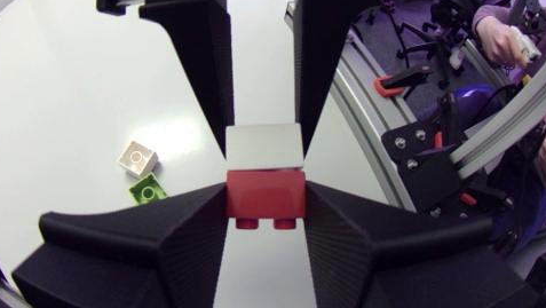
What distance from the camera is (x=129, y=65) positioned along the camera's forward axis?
316mm

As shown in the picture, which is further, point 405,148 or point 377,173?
point 377,173

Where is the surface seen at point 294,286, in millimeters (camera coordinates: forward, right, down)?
(233, 22, 132)

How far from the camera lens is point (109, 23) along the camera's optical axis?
0.350m

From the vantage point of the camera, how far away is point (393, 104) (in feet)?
1.013

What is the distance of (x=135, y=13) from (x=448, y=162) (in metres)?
0.519

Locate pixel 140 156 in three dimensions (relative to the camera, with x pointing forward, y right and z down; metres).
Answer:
(0.248, -0.139, 0.006)

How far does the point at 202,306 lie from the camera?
67 mm

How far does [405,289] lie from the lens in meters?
0.035

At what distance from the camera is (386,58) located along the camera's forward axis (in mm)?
1548

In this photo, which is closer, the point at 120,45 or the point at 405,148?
the point at 405,148

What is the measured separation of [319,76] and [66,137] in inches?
12.43

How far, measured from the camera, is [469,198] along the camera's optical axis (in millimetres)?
243

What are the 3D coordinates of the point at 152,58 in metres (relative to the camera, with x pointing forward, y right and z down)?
(0.328, -0.174, -0.133)

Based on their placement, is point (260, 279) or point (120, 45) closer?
point (260, 279)

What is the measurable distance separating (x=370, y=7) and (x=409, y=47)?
194.8cm

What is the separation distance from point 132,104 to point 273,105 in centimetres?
18.1

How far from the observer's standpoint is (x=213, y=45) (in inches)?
3.61

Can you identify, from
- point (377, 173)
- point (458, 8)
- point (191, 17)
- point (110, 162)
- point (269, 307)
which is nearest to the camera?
point (191, 17)

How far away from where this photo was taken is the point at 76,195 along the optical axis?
227mm

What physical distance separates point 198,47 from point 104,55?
0.339 meters

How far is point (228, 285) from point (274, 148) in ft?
0.575

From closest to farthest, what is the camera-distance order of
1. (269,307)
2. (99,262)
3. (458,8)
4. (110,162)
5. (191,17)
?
1. (99,262)
2. (191,17)
3. (269,307)
4. (110,162)
5. (458,8)
